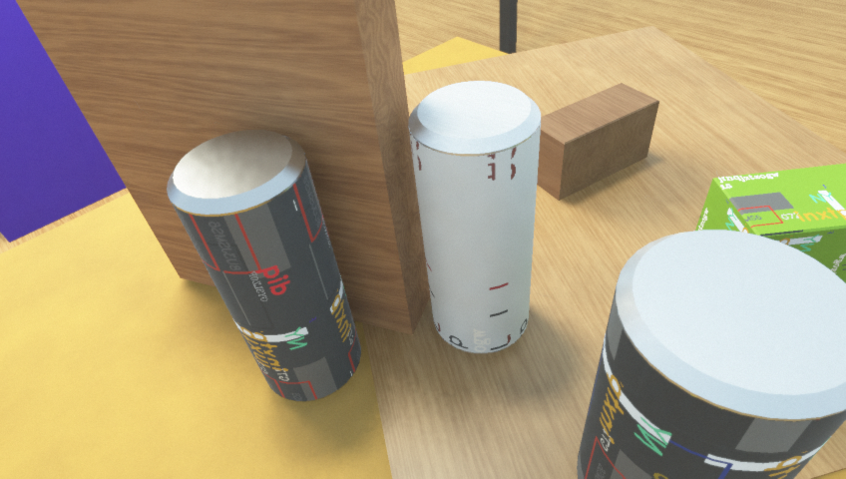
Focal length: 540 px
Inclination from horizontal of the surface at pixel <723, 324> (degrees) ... 0
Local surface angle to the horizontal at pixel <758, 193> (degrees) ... 0
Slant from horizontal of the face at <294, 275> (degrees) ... 90
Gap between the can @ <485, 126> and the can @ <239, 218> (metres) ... 0.042
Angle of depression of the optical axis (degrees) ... 43
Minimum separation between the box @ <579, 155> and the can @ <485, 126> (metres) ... 0.090
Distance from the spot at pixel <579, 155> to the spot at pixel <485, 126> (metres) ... 0.172
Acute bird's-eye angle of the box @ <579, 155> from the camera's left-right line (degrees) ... 31
